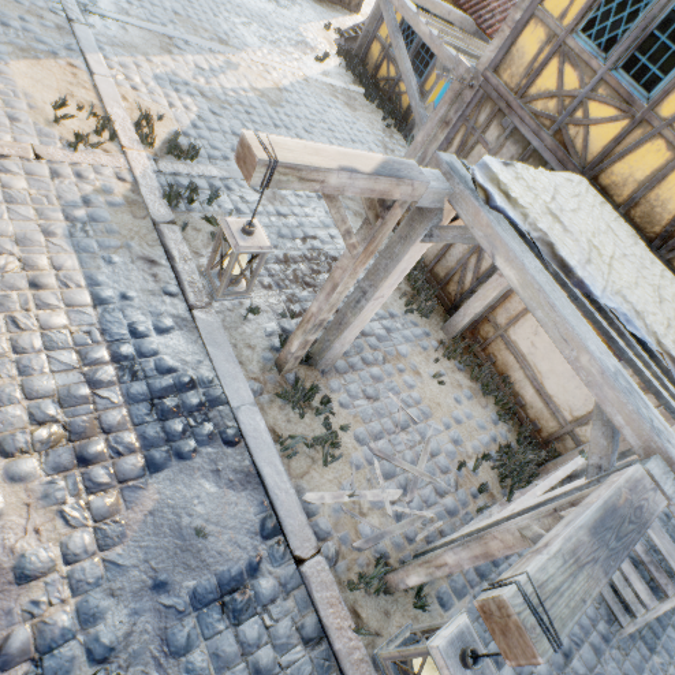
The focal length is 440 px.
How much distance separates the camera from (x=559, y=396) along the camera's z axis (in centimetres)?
638

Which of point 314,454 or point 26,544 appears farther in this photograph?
point 314,454

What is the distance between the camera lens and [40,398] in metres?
4.19

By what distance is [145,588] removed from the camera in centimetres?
367

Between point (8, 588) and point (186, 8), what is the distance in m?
11.4

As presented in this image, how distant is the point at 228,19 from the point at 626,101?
31.3 feet

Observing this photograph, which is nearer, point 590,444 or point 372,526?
point 590,444

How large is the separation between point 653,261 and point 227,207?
5.77 metres

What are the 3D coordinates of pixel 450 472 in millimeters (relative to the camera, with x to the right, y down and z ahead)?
(1535, 1813, 5723)

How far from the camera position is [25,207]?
5325mm

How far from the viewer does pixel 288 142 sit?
2.80m

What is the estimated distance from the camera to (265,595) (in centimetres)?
398

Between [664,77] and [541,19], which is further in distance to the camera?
[541,19]

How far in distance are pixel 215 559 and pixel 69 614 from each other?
3.57 ft

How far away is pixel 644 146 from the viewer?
509 cm

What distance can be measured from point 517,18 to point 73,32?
705 centimetres

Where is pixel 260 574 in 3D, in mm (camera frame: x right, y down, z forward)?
(-694, 2198, 4064)

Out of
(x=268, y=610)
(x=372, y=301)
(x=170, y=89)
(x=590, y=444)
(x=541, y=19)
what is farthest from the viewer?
(x=170, y=89)

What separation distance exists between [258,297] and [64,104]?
371cm

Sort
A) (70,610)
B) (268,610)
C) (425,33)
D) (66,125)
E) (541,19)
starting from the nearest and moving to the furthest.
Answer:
(70,610), (268,610), (541,19), (66,125), (425,33)

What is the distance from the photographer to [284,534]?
4321mm

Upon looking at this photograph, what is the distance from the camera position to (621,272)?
397 centimetres

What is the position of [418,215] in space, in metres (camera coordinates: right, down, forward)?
(0.77, -1.13, 4.03)
